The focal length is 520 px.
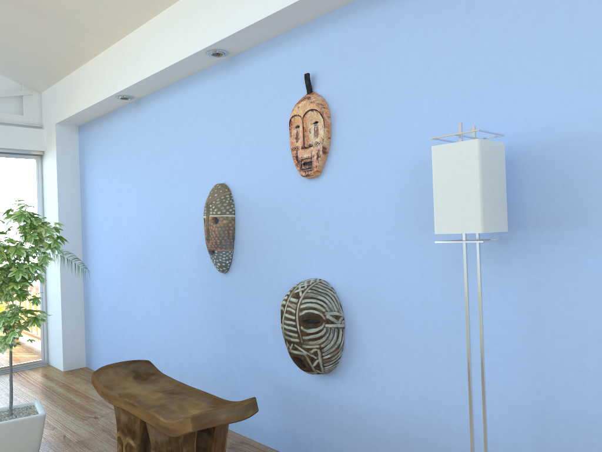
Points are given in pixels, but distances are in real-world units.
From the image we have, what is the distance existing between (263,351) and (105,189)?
2.29 meters

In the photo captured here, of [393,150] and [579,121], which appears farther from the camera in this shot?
[393,150]

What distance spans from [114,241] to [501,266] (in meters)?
3.28

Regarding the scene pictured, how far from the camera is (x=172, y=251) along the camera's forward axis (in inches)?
141

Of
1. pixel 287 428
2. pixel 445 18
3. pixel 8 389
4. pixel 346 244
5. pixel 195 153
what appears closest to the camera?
pixel 445 18

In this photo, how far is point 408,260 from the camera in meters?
2.16

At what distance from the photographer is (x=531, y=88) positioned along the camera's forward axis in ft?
5.84

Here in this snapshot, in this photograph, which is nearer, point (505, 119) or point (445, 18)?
point (505, 119)

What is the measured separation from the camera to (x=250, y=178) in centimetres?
293

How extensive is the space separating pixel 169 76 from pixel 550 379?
276 cm

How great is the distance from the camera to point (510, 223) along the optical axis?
6.04ft

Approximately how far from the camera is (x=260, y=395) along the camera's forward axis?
290cm

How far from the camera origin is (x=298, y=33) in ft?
8.57

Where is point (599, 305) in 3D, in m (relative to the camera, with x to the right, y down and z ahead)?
(0.94, 0.25, 1.64)

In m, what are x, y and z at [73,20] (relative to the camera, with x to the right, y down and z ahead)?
(-1.55, -1.40, 3.54)

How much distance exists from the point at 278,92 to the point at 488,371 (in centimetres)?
169

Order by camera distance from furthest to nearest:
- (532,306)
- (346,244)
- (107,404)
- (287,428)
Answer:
1. (107,404)
2. (287,428)
3. (346,244)
4. (532,306)

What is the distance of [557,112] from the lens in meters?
1.72

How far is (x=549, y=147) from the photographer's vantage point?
174 centimetres

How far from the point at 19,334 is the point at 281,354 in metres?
1.45

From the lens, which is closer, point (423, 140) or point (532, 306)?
point (532, 306)

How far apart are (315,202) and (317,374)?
0.82 meters

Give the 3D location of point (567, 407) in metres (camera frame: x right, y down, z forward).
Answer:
(0.88, 0.60, 1.72)
